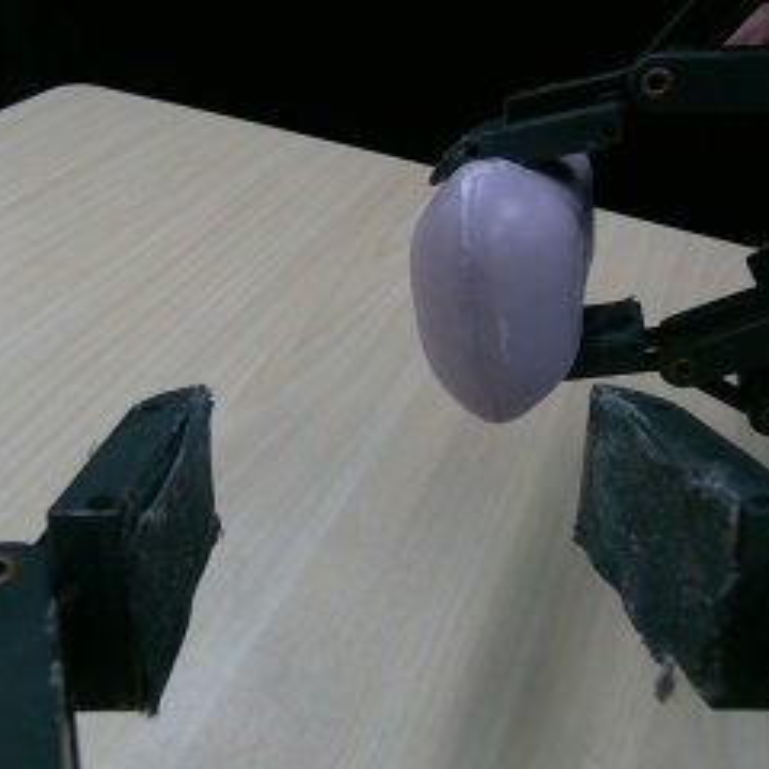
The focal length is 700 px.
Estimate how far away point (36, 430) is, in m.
0.29
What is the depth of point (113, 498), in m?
0.07
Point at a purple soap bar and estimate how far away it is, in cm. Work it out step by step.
Pixel: (501, 280)
Edge pixels: (501, 161), (501, 421)
Size in pixels = 421 - 161 = 260 px
Physical size ≈ 4.9 cm
Distance from the camera = focal length · physical size / size in pixels = 700 · 4.9 / 260 = 13.2 cm
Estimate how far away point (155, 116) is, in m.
0.56
